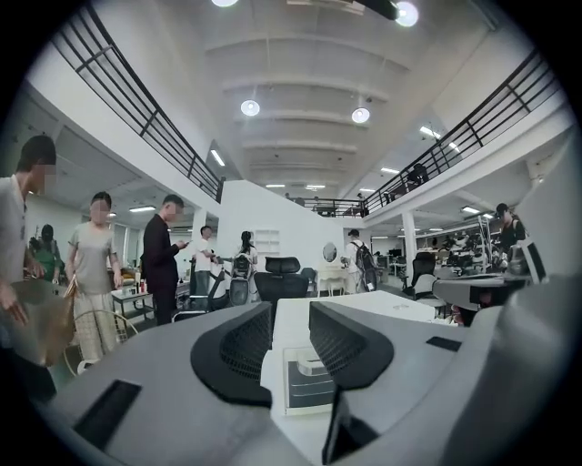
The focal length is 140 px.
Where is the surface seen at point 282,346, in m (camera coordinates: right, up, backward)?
(-0.015, -0.227, -0.225)

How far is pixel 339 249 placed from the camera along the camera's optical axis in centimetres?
429.4

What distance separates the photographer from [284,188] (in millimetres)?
9112

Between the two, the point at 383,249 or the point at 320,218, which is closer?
the point at 320,218

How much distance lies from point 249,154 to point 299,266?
707.2 cm

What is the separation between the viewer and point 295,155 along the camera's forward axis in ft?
21.513

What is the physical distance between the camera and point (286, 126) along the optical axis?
195.69 inches

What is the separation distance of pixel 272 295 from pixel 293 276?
287mm

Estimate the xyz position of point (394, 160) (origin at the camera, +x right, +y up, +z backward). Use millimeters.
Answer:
(5273, 3630, -5469)

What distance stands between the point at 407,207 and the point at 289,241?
3800 mm

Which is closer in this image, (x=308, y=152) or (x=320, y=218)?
(x=320, y=218)

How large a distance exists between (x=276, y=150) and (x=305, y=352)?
24.364 ft

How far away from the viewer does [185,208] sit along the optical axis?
12.611 ft

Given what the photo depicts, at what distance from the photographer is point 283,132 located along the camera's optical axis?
17.172 feet

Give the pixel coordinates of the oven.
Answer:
[308,373]

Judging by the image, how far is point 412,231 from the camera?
3299mm

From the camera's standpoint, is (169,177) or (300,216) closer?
(169,177)

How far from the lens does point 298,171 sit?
7787mm
